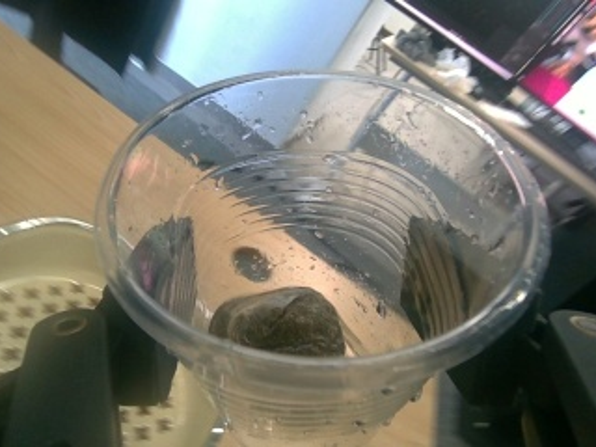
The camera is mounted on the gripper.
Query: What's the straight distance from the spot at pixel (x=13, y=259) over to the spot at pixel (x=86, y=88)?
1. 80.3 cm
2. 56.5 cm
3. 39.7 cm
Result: 3
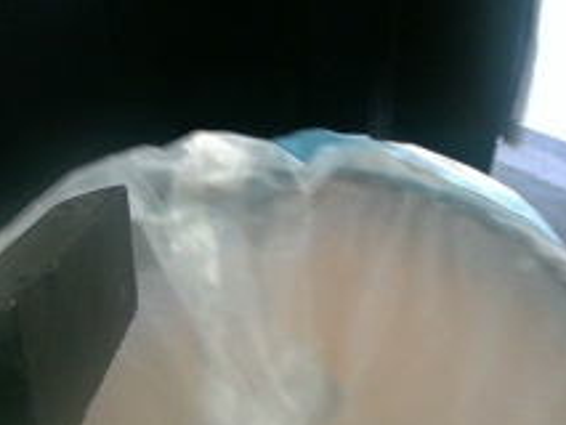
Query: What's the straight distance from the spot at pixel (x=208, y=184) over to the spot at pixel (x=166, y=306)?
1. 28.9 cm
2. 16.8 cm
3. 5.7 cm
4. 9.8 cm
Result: 3
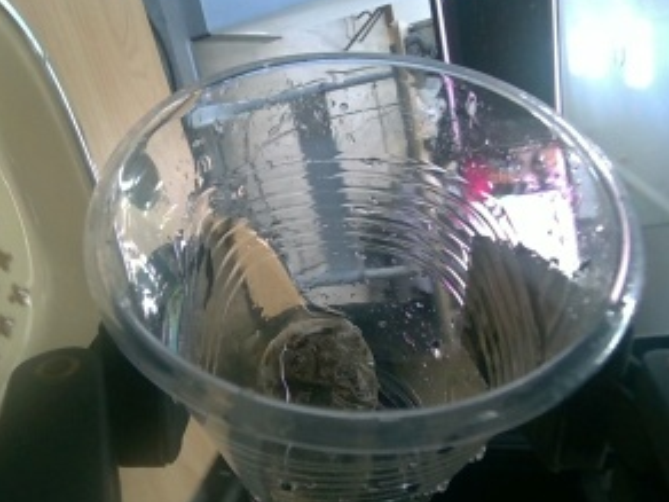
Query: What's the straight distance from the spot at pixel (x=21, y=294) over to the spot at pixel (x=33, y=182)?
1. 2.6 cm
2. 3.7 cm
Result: 2
